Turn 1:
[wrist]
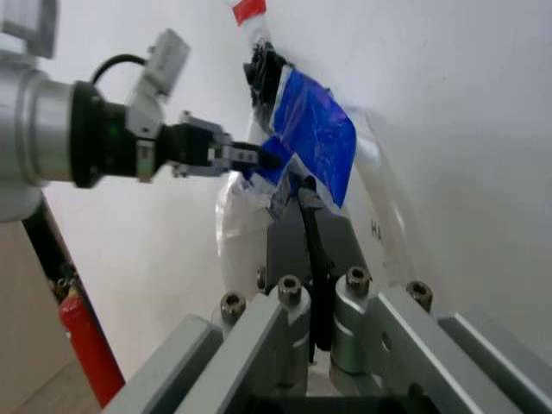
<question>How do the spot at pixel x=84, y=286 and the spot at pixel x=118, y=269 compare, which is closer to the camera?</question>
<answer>spot at pixel x=118, y=269</answer>
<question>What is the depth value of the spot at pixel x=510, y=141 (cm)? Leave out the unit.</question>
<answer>37.7</answer>
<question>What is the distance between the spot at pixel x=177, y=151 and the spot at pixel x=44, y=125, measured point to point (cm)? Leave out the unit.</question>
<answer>9.4</answer>
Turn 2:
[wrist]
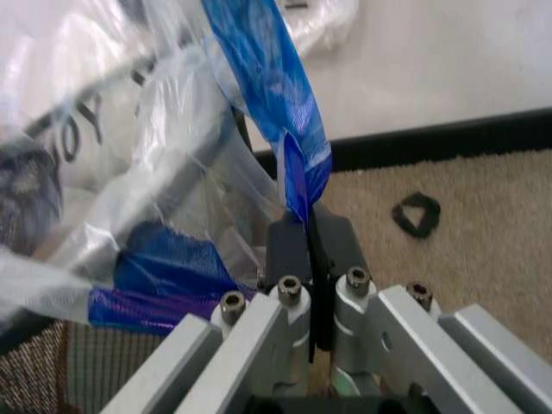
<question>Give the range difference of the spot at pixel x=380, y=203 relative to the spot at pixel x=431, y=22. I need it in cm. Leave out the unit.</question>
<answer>8.0</answer>
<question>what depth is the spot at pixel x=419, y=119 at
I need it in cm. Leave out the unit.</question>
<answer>42.7</answer>
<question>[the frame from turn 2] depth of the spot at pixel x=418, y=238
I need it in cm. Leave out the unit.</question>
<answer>38.3</answer>
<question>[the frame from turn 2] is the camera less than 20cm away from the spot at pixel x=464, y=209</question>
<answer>No.</answer>
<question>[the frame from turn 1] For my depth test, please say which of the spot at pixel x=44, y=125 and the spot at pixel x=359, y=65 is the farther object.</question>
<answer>spot at pixel x=359, y=65</answer>
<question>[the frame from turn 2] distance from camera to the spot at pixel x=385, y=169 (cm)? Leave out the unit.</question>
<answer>47.4</answer>
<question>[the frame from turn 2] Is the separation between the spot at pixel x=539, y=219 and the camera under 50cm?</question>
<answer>Yes.</answer>
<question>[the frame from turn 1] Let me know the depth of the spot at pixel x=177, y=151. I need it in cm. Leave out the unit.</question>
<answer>24.4</answer>
